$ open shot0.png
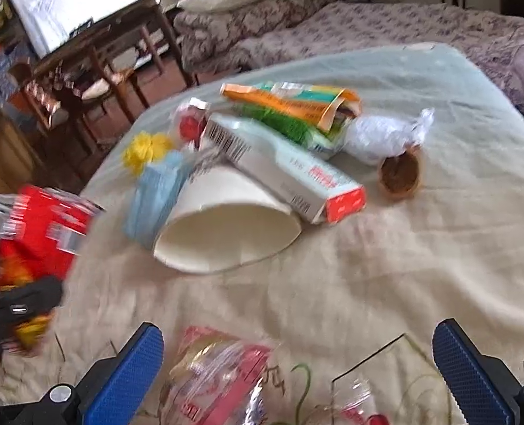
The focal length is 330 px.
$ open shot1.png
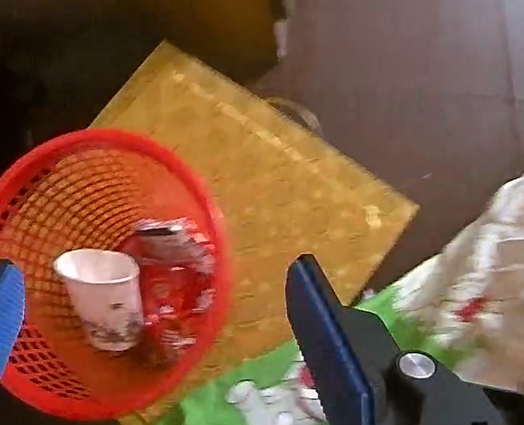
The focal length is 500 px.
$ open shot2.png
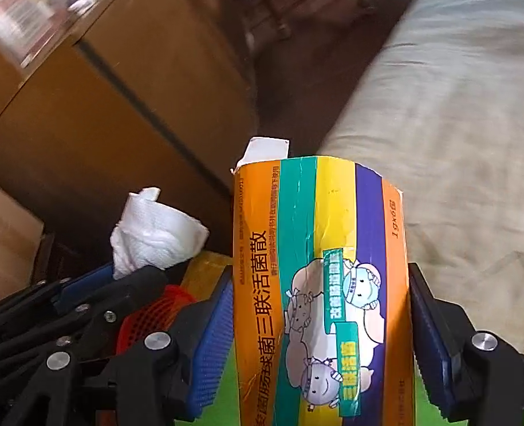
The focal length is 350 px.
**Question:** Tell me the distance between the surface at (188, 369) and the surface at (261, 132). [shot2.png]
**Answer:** 1.165 m

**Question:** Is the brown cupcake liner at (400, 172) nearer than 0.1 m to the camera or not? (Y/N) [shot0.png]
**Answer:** N

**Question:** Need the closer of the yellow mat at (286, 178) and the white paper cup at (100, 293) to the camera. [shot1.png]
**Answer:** the white paper cup

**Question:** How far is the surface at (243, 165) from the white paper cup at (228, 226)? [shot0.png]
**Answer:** 0.038 m

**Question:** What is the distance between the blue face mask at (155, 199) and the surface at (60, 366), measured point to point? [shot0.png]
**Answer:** 0.146 m

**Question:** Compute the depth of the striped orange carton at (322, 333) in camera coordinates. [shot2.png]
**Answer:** 0.084 m

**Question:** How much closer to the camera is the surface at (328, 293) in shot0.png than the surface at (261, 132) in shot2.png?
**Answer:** 1.034 m

